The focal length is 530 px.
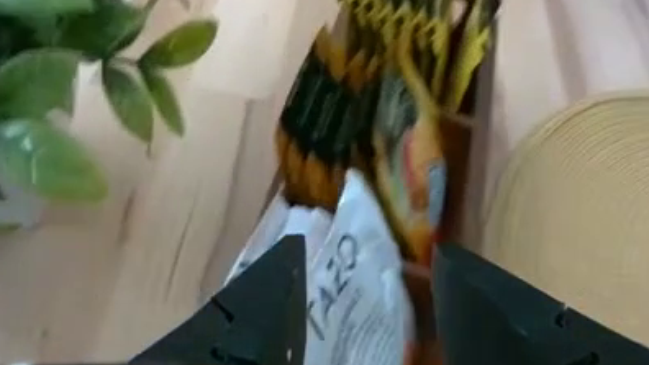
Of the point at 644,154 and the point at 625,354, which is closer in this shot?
the point at 625,354

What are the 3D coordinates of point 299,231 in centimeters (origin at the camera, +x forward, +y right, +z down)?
(15.5, -0.7, 1.4)

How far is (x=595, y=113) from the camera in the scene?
0.324 metres

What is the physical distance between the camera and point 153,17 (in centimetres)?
28.3

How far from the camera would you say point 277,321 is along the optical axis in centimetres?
7.1

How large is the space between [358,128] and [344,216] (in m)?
0.041

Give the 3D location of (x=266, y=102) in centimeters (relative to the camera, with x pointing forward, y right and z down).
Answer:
(27.0, -3.0, -4.1)

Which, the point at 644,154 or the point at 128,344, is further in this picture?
the point at 644,154

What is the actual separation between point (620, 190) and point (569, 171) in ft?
0.103

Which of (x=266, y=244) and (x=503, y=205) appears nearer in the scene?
(x=266, y=244)

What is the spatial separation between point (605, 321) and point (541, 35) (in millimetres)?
201

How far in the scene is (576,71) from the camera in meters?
0.346

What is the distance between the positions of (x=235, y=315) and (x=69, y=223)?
168 millimetres

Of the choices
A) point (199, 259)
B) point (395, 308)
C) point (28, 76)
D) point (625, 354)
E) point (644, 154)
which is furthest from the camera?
point (644, 154)

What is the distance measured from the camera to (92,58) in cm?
15.1

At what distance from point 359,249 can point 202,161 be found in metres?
0.112

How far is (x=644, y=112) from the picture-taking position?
1.104ft

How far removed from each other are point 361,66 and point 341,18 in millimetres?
21

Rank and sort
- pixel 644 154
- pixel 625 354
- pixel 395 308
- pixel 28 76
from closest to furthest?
pixel 625 354, pixel 28 76, pixel 395 308, pixel 644 154

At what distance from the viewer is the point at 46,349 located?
18.7cm

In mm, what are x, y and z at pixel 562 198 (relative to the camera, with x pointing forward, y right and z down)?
(281, 127, 9)

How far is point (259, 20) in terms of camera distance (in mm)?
302

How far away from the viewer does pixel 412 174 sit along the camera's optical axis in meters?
0.190
